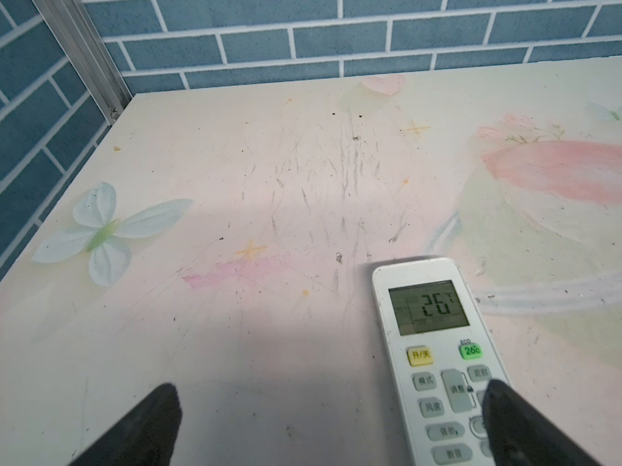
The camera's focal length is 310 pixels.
Is my end effector aligned on the display at column 426, row 306 inside 3 cm? Reply YES or NO.
NO.
For alignment with the white remote control at column 438, row 342, what lateral step should the arm take (cm)?
Roughly 6.0 cm right for the white remote control at column 438, row 342.
Camera-to-white remote control at column 438, row 342 range (cm)?
Around 16.3 cm.
What is the forward (approach-axis) distance from the jaw tips to the display at column 426, row 306 (cm)?
7.4 cm in the pointing direction.
